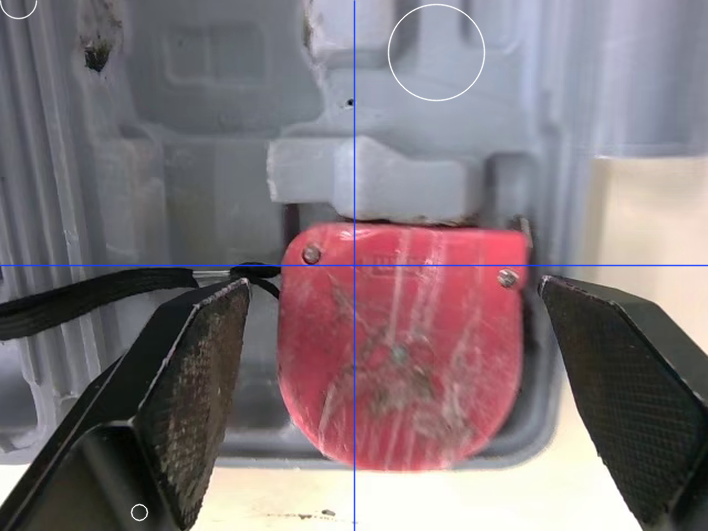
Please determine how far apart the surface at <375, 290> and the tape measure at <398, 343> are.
0.5 inches
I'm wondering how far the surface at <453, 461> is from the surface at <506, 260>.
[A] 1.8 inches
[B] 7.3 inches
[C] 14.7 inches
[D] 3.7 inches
[A] 1.8 inches
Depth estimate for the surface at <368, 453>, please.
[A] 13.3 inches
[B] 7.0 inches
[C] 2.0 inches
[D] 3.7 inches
[D] 3.7 inches
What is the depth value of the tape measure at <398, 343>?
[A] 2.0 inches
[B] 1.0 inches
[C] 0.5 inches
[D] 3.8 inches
[D] 3.8 inches
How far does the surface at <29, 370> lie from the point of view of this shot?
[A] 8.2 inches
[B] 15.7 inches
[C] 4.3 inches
[C] 4.3 inches
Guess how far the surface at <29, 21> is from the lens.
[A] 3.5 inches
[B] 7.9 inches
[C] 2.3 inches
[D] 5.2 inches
[A] 3.5 inches
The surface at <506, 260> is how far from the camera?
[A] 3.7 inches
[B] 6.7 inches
[A] 3.7 inches
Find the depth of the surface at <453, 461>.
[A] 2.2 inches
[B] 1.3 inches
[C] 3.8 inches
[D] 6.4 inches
[C] 3.8 inches
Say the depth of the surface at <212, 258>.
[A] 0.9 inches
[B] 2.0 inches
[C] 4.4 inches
[C] 4.4 inches
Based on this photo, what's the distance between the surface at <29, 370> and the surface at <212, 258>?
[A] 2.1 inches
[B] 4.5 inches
[A] 2.1 inches
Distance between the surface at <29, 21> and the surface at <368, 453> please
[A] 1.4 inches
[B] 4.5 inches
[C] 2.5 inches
[B] 4.5 inches
